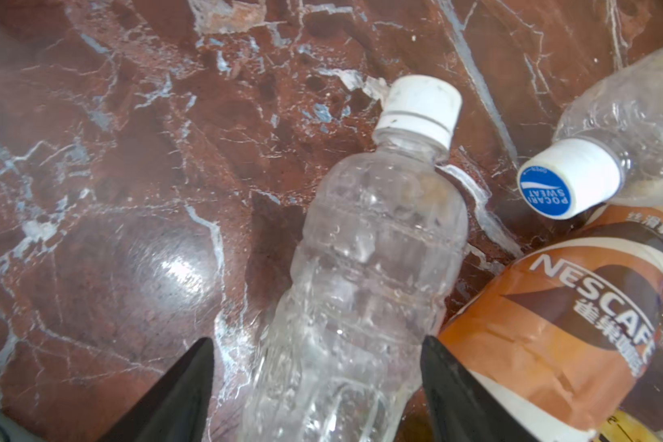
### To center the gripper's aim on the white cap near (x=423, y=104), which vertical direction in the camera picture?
up

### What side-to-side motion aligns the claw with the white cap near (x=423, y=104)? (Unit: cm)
right 4.3 cm

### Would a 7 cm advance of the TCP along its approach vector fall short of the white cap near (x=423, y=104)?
no

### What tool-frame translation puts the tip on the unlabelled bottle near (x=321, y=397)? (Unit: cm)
right 0.3 cm; down 1.1 cm; back 0.7 cm

